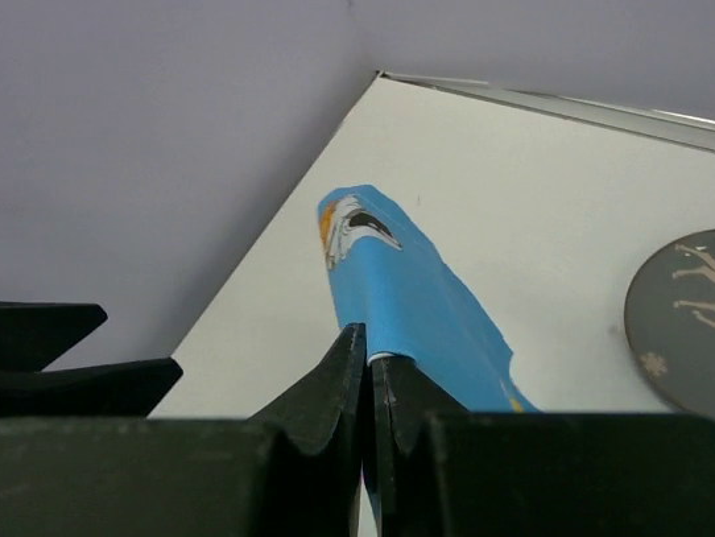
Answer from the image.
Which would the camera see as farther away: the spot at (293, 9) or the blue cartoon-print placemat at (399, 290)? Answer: the spot at (293, 9)
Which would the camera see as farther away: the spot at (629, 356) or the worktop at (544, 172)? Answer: the worktop at (544, 172)
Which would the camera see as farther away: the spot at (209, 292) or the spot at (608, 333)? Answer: the spot at (209, 292)
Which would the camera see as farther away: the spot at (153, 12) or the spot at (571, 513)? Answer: the spot at (153, 12)
